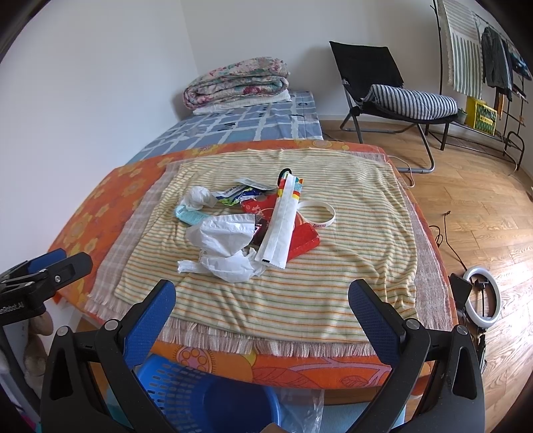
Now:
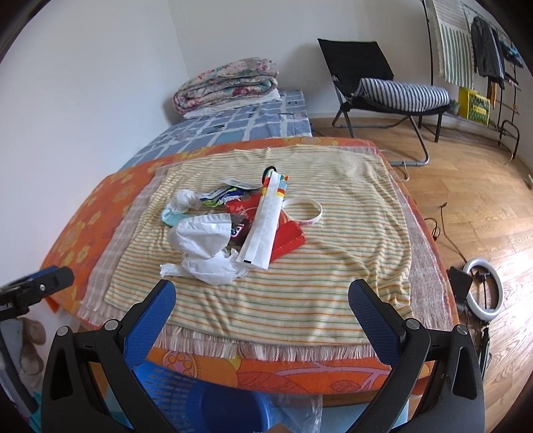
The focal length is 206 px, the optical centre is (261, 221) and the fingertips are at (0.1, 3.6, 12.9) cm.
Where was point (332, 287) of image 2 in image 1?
[344, 288]
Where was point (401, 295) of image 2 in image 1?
[407, 298]
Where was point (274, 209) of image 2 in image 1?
[290, 211]
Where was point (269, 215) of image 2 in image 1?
[286, 217]
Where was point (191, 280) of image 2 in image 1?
[207, 277]
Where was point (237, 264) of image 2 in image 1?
[255, 263]
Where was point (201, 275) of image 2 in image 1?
[219, 272]
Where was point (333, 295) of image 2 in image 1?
[345, 295]
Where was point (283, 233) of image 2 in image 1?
[299, 235]
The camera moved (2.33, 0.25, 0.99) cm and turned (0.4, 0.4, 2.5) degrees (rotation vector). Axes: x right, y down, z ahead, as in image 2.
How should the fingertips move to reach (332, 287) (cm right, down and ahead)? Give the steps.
Same point in image 1: (344, 288)
Lens distortion: too large to triangulate
Depth ≈ 24.0 cm
Right of the camera ≈ 8.9 cm
Down from the camera ≈ 8.4 cm
From the fingertips = (right, down, depth) - fingertips = (8.9, 8.4, 24.0) - (0.1, 3.6, 12.9) = (8.8, 4.8, 11.1) cm
Would the fingertips close on that exact spot? no
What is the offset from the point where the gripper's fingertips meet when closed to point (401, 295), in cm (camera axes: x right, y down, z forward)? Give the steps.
Same point in image 1: (407, 298)
Lens distortion: too large to triangulate
Depth ≈ 20.2 cm
Right of the camera ≈ 17.6 cm
Down from the camera ≈ 9.3 cm
From the fingertips = (right, down, depth) - fingertips = (17.6, 9.3, 20.2) - (0.1, 3.6, 12.9) = (17.5, 5.7, 7.3) cm
Would the fingertips close on that exact spot? no
